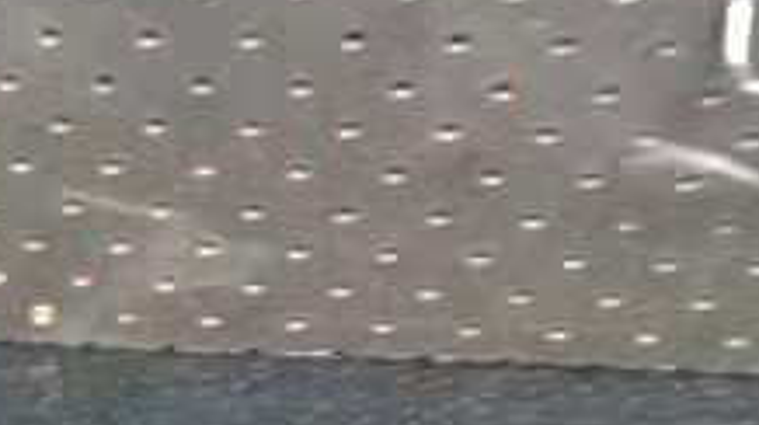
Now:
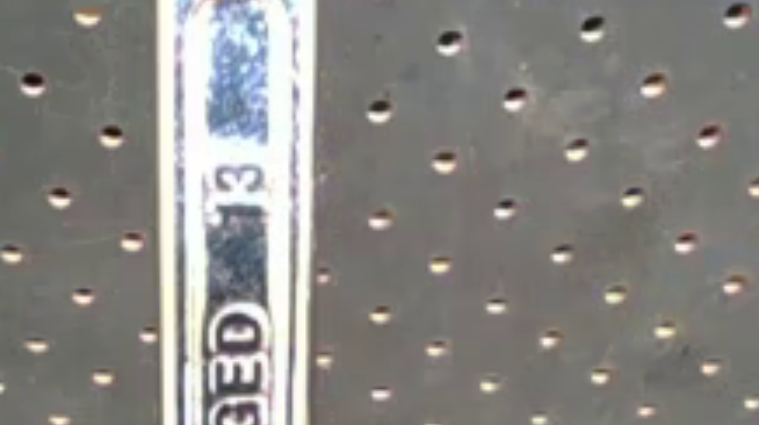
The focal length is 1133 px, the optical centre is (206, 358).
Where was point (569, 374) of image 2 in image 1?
[366, 171]
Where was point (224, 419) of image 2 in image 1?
moved
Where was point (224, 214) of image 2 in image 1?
moved
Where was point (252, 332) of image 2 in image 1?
moved
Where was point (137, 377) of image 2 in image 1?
out of view
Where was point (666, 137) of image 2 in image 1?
out of view
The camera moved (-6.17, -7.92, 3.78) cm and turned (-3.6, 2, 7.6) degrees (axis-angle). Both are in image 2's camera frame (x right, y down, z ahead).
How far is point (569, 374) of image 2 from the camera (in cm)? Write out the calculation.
Same point in image 1: (366, 171)
Lens distortion: small
With the camera's turn undone = (366, 171) rotated by (3.6, -2, -7.6) degrees = (297, 81)
Disparity in y = 81 - 374 = -293 px
Pixels from centre = 81 - 358 = -277 px
Depth = (focal length × move down - pixels from centre × move ahead) / disparity = (1133 × (-7.92) - (-277) × 3.78) / (-293) = (-8973.36 - (-1047.06)) / (-293) = -7926.3 / (-293) = 27.1 cm
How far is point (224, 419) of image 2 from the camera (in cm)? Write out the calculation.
Same point in image 1: it moved, so can't triangulate
Depth by eye ≈ 7.8 cm
